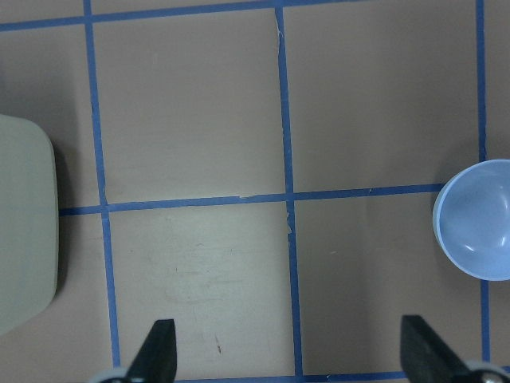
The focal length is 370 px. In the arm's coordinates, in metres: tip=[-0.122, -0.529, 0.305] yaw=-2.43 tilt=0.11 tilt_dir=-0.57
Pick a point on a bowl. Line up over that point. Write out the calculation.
Bowl: pixel (472, 207)
Going straight down, the gripper lands at: (276, 235)
Offset right in the picture ~ 0.242 m
Offset up in the picture ~ 0.033 m
Picture right, in the arm's axes = (cos(yaw), sin(yaw)) = (cos(-2.43), sin(-2.43)) = (-0.757, -0.653)
Picture up, in the arm's axes = (-sin(yaw), cos(yaw)) = (0.653, -0.757)
Move = offset right * picture right + offset up * picture up = 0.242 * (-0.757, -0.653) + 0.033 * (0.653, -0.757) = (-0.162, -0.183) m
Target = tip + move = (-0.122, -0.529) + (-0.162, -0.183) = (-0.284, -0.712) m
Distance to move = sqrt((-0.162)**2 + (-0.183)**2) = 0.244 m
Lined up before the move (within 0.02 m)? 0.244 >= 0.02, so no
